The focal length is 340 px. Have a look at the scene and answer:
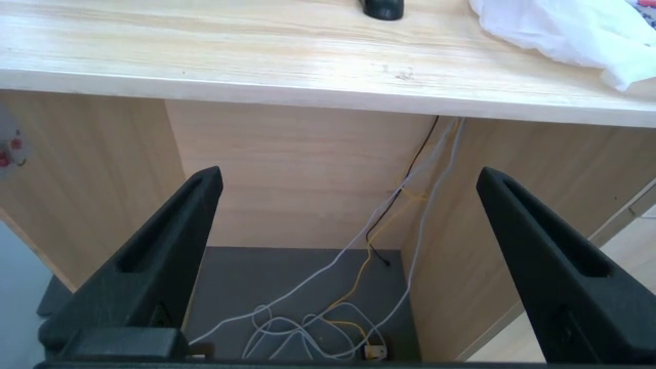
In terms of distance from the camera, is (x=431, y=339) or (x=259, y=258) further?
(x=259, y=258)

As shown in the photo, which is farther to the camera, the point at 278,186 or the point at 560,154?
the point at 278,186

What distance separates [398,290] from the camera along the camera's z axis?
1148 millimetres

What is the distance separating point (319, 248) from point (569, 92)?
38.09 inches

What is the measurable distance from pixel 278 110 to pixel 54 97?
17.41 inches

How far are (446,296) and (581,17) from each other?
0.720 meters

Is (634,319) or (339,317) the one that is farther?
(339,317)

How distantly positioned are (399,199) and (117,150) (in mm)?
748

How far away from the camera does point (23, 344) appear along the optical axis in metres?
0.941

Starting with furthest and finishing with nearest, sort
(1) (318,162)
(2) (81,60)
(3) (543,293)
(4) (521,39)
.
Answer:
(1) (318,162) → (4) (521,39) → (2) (81,60) → (3) (543,293)

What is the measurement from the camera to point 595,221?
47.9 cm

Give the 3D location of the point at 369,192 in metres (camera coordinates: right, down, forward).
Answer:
(0.136, 0.000, 1.031)

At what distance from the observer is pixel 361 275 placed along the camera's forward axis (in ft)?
3.829

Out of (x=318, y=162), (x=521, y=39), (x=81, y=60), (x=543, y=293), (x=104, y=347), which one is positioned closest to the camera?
(x=104, y=347)

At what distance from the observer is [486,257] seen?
72.5 centimetres

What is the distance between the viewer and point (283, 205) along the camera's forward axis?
3.506 ft

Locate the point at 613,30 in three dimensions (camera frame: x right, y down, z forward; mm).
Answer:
(279, -157, 327)

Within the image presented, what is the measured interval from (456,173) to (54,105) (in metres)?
0.799

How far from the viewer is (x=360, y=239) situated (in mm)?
1195

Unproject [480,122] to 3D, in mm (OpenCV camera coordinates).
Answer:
(345, -155, 752)

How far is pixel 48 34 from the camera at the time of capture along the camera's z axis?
34.2cm

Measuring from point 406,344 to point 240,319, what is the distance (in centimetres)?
51.8

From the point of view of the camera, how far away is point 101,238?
22.52 inches
